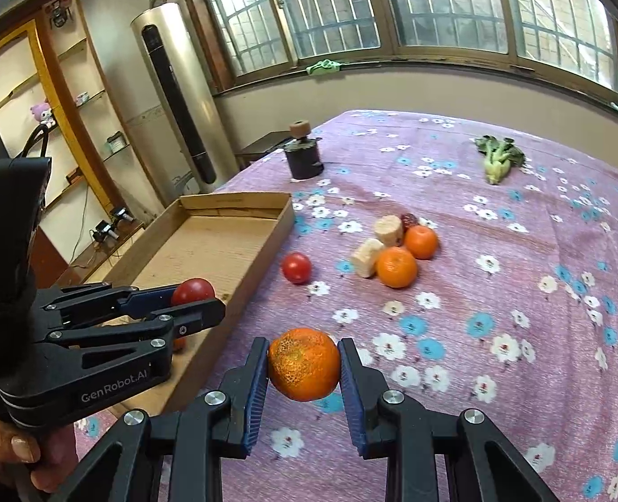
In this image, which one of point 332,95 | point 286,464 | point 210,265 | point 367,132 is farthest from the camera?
point 332,95

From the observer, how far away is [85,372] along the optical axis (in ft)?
0.22

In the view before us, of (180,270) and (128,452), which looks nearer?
(128,452)

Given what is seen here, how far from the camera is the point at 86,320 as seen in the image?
0.13 metres

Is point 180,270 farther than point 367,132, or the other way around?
point 367,132

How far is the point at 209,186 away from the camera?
6.546 ft

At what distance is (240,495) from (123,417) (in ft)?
0.45

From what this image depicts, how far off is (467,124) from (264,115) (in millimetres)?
1542

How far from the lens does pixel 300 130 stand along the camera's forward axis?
1.357 feet

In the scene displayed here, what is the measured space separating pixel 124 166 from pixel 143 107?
1.596ft

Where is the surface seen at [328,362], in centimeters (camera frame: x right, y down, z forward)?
(0.8, 4.3, 10.2)

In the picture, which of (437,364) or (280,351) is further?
(437,364)

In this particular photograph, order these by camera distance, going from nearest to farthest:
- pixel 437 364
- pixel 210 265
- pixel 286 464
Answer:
pixel 286 464
pixel 437 364
pixel 210 265

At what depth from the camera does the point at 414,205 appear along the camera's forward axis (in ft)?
1.05

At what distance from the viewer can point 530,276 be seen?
0.20 metres

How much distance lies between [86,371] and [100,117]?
2.18 metres

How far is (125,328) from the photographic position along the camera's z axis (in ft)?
0.34

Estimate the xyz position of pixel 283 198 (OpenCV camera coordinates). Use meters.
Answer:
(-0.031, -0.066, 0.341)

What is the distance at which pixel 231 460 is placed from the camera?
149mm

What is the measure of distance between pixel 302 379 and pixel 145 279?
1.033ft

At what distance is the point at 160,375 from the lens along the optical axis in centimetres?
9.7

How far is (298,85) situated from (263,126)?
469mm

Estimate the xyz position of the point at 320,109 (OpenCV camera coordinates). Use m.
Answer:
(0.071, -0.839, 1.485)
